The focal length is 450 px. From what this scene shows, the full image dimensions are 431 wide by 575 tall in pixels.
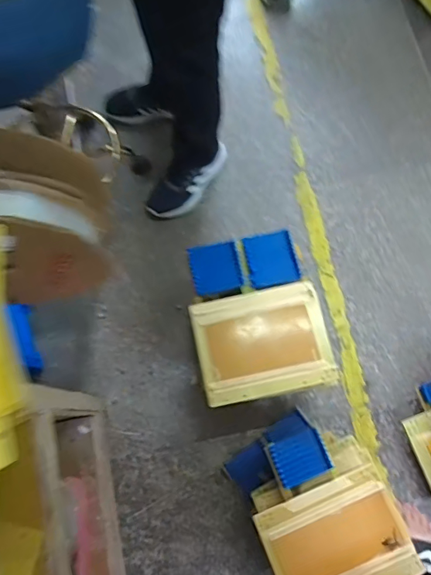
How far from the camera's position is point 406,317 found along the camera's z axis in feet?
3.737

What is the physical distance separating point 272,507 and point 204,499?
26.1 centimetres

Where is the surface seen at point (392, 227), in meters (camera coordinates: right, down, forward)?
(0.480, -0.163, 1.208)

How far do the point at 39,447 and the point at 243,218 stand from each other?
763 mm

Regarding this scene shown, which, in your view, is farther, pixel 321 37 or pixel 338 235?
pixel 321 37

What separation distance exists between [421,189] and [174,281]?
726mm

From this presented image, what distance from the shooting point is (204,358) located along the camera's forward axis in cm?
84.8

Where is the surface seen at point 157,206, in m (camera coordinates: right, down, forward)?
(-0.155, -0.215, 1.184)

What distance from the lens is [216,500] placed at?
40.58 inches

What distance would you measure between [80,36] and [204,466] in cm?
91.5

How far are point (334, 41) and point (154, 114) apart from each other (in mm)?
645

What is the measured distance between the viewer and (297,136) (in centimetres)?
127.1

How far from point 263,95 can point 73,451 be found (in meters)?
1.086

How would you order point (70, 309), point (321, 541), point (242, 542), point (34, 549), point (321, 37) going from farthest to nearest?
point (321, 37) > point (70, 309) > point (242, 542) > point (321, 541) > point (34, 549)

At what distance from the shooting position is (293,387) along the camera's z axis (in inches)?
32.80

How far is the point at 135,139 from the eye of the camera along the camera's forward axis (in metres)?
1.265

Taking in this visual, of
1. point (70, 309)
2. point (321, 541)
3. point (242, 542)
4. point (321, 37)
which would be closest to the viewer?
point (321, 541)

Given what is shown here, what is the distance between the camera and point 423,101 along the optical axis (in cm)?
131.4

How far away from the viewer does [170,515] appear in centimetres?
101.7

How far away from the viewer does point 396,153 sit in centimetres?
126.4

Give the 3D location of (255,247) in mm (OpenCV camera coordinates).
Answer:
(80, -80, 906)

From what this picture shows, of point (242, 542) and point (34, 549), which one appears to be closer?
point (34, 549)

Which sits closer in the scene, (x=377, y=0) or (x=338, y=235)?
(x=338, y=235)
